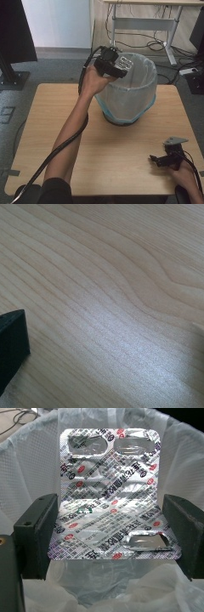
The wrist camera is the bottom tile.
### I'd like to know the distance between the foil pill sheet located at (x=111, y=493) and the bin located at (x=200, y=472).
approximately 11.7 cm

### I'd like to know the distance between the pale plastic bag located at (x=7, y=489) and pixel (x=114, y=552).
approximately 15.9 cm

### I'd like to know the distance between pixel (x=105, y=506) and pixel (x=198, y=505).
approximately 12.7 cm

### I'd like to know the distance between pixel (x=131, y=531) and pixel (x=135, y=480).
approximately 4.2 cm

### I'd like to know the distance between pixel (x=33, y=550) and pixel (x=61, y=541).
approximately 2.0 cm

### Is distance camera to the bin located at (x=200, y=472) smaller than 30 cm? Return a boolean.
true

